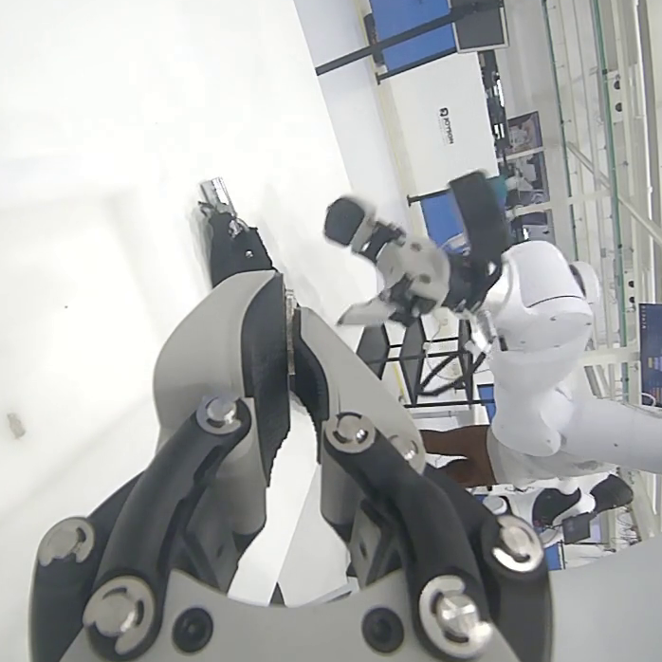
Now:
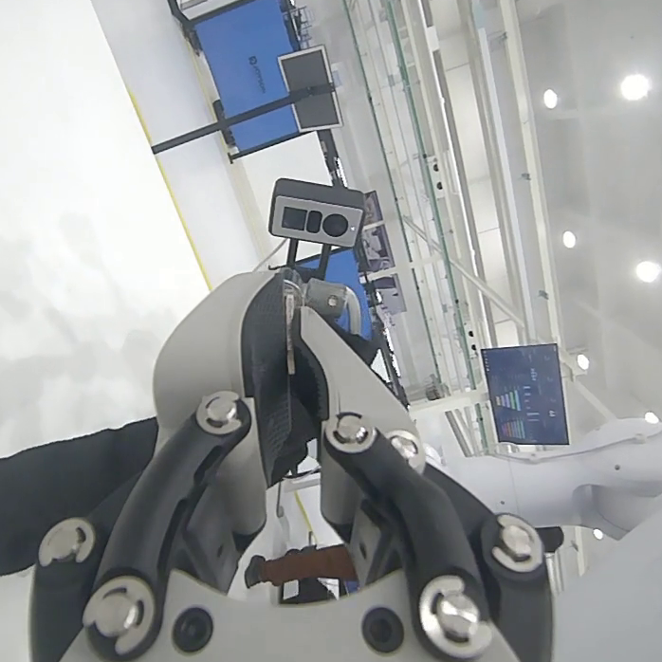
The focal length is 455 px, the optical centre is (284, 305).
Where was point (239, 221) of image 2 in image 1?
[382, 145]
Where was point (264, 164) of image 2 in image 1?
[413, 85]
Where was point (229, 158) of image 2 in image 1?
[377, 79]
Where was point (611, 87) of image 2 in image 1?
out of view
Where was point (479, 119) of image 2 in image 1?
out of view
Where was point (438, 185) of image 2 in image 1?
[617, 106]
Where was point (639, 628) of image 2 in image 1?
out of view
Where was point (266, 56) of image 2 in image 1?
out of view
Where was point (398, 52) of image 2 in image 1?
out of view
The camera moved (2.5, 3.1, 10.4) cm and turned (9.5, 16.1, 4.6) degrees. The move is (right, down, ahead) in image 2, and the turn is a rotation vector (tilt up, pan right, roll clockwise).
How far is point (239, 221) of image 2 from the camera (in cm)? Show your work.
In image 1: (382, 145)
Lens distortion: small
Corrected for the turn = (382, 145) rotated by (-9.5, -16.1, -4.6) degrees = (242, 226)
Parallax in y = 226 - 221 = 5 px, too small to triangulate
Depth by eye ≈ 414.2 cm
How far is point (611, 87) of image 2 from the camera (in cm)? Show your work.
In image 1: out of view, so can't triangulate
Depth by eye ≈ 372.9 cm
